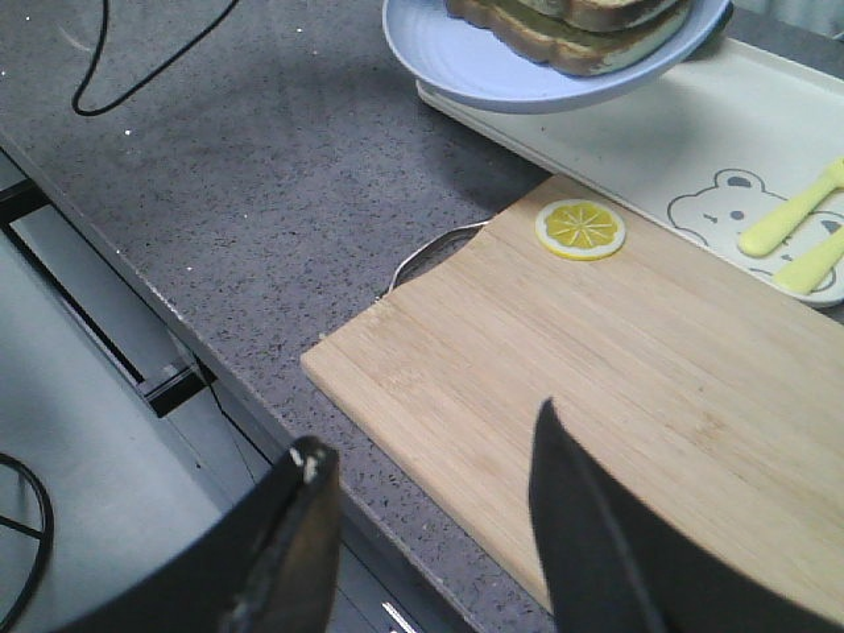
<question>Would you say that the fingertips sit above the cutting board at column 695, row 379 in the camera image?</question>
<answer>no</answer>
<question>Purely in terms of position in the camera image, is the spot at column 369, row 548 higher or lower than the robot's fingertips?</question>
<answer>lower</answer>
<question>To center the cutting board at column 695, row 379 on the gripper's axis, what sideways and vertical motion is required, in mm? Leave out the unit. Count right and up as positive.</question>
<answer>(+145, -92)</answer>
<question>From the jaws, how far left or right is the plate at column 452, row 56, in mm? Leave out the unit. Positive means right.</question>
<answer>+18</answer>
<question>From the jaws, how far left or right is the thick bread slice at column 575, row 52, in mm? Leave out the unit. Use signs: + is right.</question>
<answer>+89</answer>
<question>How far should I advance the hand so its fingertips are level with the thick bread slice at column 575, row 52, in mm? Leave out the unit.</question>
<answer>320</answer>
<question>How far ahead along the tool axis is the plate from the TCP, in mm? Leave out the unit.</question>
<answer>371</answer>
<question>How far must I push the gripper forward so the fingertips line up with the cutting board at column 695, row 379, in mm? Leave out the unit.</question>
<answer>219</answer>
